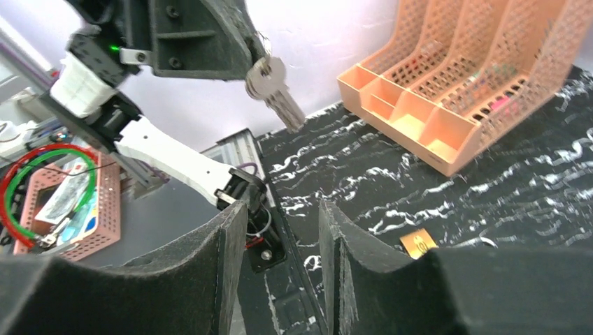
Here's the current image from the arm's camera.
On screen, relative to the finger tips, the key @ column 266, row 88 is higher.
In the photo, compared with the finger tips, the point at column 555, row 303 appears lower.
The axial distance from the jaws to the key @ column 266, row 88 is 1.7 inches.
